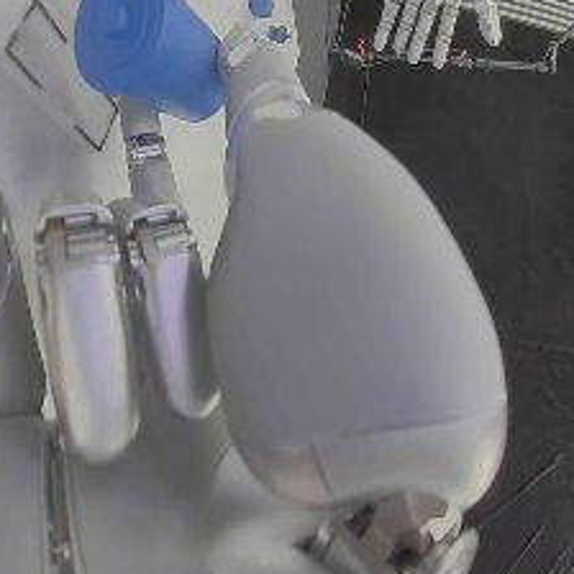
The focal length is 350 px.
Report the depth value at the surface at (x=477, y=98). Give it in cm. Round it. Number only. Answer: 100
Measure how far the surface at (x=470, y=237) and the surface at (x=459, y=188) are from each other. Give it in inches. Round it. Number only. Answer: 5
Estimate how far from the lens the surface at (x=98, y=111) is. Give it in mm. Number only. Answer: 122
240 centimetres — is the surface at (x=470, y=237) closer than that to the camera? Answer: yes
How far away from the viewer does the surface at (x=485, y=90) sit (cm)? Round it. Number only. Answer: 99
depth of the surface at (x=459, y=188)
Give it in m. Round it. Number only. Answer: 1.03
